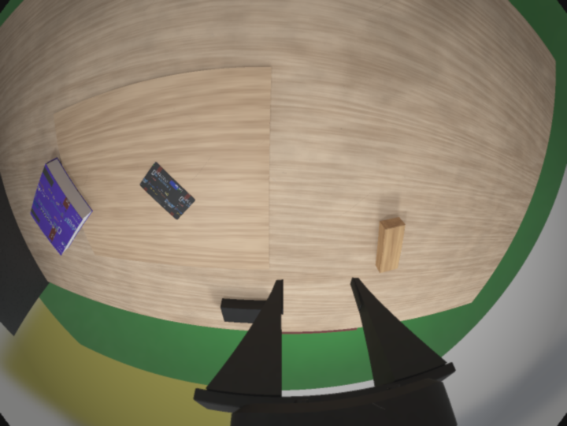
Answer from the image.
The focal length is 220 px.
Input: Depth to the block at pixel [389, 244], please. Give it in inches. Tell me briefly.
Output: About 13.0 inches from the camera.
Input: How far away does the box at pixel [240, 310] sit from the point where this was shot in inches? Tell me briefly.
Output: That's 15.8 inches.
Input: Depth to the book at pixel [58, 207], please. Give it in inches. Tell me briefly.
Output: 10.1 inches or so.
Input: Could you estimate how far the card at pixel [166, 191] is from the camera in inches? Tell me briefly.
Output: 11.6 inches.
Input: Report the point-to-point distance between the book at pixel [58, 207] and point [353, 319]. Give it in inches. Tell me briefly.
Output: I get 28.1 inches.
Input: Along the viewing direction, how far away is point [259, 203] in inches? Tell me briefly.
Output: It's about 12.3 inches away.
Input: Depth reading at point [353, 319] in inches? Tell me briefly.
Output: Approximately 19.0 inches.
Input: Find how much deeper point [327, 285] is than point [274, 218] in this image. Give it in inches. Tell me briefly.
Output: Around 3.2 inches deeper.
